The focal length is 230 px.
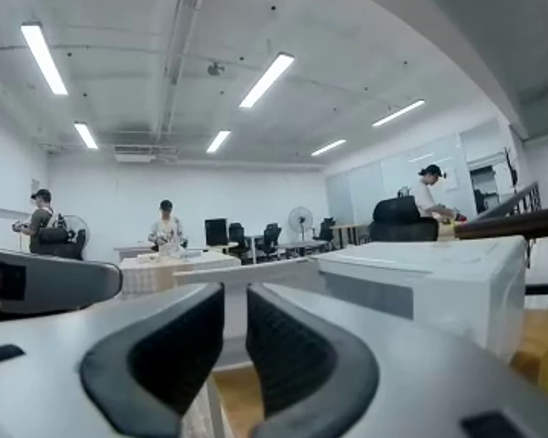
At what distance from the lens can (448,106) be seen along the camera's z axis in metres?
3.643

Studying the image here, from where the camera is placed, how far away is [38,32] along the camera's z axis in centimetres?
89.0

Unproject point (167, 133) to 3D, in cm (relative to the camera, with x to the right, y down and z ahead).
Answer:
(-223.4, -176.0, 426.0)

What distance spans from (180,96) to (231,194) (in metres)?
2.533

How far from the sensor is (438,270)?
0.325m

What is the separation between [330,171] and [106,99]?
5.102m

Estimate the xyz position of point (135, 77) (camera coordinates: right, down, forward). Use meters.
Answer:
(-1.911, -1.937, 2.435)

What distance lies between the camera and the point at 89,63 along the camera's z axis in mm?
1920

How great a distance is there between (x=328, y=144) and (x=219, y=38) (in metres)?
3.743

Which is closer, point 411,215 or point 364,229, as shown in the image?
point 411,215

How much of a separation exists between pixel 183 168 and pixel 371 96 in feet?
13.926

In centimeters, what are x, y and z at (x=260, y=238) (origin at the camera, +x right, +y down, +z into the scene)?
(-29.2, 43.8, 509.2)

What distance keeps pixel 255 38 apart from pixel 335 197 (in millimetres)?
4148

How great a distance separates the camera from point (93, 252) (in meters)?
3.966

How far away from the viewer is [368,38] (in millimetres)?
2407

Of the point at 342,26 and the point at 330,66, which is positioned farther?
the point at 330,66

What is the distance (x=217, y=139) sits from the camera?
399.0 centimetres

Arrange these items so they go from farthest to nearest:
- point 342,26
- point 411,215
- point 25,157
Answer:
point 25,157 → point 342,26 → point 411,215

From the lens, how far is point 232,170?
532.7 centimetres

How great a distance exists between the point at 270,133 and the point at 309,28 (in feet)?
8.804

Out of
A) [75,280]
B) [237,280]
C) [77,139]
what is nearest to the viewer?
[75,280]

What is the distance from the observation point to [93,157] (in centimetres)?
414.6

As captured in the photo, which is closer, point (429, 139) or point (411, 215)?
point (411, 215)
